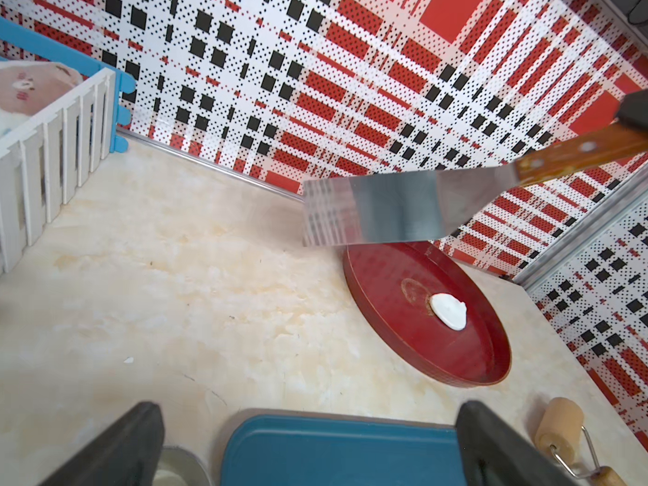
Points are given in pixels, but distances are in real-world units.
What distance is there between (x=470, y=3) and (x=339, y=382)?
512mm

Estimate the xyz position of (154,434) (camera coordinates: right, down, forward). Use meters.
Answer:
(-0.054, 0.057, 0.096)

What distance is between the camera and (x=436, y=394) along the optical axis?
388 millimetres

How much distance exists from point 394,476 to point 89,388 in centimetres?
25.9

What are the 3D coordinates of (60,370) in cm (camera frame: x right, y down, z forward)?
(-19.0, 8.6, 21.3)

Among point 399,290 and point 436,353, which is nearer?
point 436,353

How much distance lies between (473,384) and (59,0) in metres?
0.692

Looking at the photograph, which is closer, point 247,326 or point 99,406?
point 99,406

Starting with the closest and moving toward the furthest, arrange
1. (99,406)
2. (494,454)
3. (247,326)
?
(494,454) < (99,406) < (247,326)

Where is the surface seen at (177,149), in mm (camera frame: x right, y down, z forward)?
(-248, -148, 513)

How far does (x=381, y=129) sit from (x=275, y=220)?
0.256 metres

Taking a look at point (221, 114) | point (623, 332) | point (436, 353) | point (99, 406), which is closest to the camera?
point (99, 406)

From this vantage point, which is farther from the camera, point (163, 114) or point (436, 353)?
point (163, 114)

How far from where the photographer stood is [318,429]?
0.274 m

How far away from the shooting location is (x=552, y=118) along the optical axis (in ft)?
1.951

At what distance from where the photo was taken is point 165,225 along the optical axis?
0.356 m

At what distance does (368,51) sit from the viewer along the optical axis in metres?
0.479

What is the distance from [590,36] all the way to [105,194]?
0.727 meters

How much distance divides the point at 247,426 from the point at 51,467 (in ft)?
0.404

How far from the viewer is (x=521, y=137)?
61.3 centimetres

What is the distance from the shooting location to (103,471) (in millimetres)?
71

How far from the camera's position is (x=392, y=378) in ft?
1.210

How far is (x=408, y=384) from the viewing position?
37.6 centimetres
